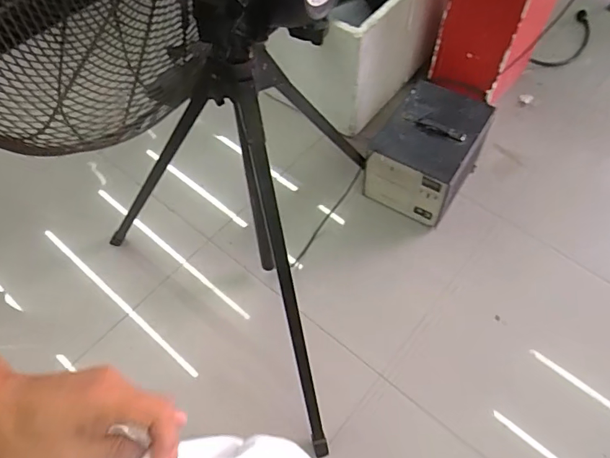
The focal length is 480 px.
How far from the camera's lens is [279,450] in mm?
398

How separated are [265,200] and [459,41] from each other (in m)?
1.067

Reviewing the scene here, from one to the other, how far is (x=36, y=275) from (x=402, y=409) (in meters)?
1.048

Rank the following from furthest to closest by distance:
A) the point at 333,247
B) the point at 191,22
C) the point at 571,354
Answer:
the point at 333,247 → the point at 571,354 → the point at 191,22

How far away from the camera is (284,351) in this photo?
4.289 ft

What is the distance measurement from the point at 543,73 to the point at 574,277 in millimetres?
1001

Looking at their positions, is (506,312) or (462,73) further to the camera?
(462,73)

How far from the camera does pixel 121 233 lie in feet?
4.264

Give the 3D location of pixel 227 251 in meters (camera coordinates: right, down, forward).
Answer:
(-0.221, 0.063, 1.371)

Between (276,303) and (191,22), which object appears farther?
(276,303)

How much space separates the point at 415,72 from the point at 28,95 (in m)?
1.397

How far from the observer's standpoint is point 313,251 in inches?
56.91

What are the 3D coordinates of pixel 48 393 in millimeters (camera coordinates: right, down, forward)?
(-168, 107, 316)

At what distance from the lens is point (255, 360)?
1314mm

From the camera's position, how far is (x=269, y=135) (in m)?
1.526

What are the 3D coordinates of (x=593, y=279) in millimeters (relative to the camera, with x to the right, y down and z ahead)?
(763, 134, 1274)

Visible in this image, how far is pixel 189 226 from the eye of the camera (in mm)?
1385

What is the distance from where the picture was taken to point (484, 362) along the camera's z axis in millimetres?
1247

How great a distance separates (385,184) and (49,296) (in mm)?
982

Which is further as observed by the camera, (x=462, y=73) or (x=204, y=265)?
(x=462, y=73)

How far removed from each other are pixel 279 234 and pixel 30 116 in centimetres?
42.0

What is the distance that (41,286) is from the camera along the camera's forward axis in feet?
4.330

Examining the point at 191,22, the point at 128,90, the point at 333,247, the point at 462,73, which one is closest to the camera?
the point at 191,22
